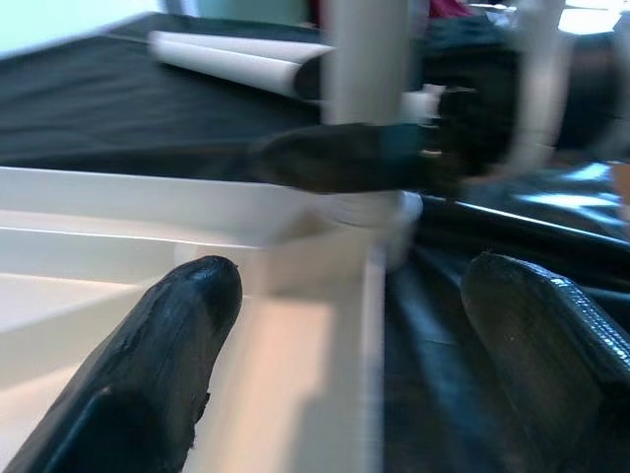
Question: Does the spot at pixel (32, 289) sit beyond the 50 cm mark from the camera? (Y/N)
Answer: N

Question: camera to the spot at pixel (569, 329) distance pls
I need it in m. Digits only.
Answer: 0.066

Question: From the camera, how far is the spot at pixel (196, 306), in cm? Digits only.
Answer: 7.5

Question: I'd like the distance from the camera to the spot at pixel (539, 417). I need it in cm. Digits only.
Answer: 7.3

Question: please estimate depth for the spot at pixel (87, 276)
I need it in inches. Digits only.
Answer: 8.9

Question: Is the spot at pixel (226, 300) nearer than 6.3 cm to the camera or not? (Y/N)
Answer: N

